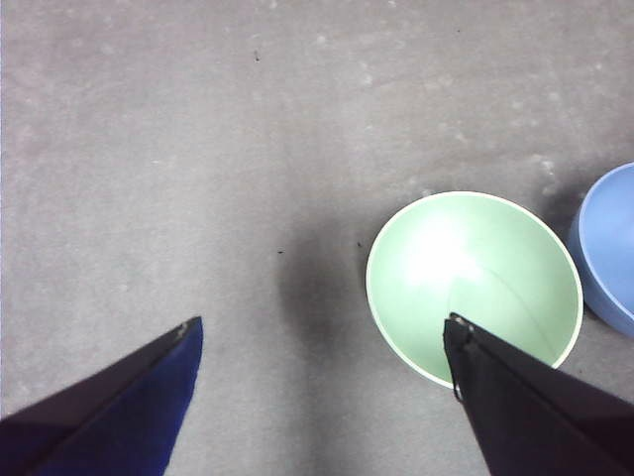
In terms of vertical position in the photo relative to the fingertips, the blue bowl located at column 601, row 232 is further up.
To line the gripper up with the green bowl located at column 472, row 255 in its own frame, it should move 5.0 inches right and 3.1 inches down.
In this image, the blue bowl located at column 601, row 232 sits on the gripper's right.
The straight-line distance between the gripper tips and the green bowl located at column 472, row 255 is 11.3 inches.
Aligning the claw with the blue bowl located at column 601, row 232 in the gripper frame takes 9.6 inches right and 2.4 inches down.
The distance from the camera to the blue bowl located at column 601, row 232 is 15.6 inches.
